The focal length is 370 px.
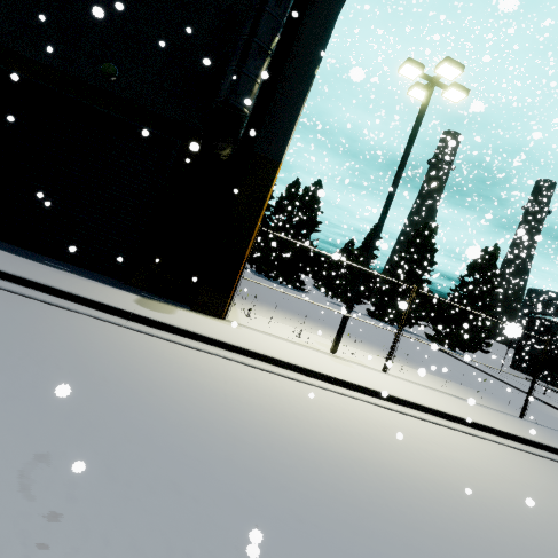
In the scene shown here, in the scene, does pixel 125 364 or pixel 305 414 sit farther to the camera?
pixel 305 414

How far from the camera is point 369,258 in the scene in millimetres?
11973

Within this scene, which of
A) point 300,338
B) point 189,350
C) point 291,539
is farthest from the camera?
point 300,338

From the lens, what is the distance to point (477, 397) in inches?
557

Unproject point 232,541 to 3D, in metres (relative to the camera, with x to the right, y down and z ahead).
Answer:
(-0.40, 2.29, 3.37)

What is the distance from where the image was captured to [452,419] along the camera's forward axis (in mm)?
9801

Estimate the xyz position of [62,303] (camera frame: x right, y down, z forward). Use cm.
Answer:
(-445, 48, 789)

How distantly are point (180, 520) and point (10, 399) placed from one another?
2.37 metres

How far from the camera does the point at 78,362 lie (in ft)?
18.6

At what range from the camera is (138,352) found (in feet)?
22.6

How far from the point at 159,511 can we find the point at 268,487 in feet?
4.38

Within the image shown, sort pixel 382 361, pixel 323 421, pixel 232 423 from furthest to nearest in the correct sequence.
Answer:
1. pixel 382 361
2. pixel 323 421
3. pixel 232 423

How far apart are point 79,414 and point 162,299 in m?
6.51

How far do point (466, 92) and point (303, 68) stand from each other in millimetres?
5686

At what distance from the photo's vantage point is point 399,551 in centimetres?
398

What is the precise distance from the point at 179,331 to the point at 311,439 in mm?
4058

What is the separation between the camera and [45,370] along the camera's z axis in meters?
5.10

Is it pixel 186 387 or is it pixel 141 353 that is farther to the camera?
pixel 141 353

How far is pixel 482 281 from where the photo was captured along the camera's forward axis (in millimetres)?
40003

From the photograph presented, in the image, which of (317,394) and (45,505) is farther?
(317,394)

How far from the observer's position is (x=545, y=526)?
5.83 m

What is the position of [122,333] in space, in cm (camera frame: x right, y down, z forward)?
(-309, 108, 756)

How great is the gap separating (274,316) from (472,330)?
3182cm
